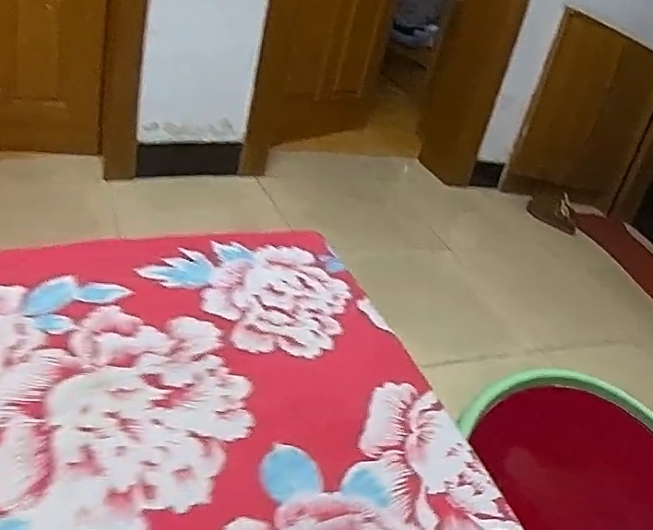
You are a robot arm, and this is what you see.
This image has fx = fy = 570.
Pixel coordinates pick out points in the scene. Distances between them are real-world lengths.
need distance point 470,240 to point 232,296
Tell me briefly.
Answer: approx 162 centimeters
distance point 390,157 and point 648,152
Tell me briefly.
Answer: The distance is about 130 centimeters.
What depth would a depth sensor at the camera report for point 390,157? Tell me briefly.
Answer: It's roughly 244 centimeters from the lens.
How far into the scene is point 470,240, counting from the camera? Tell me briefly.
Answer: 192 centimeters or so.
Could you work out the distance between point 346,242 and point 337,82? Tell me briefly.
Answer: 101 centimeters or so.
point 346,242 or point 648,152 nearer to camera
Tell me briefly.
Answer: It looks like point 346,242 is nearer.
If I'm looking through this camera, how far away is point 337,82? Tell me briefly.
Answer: It's roughly 237 centimeters from the lens.
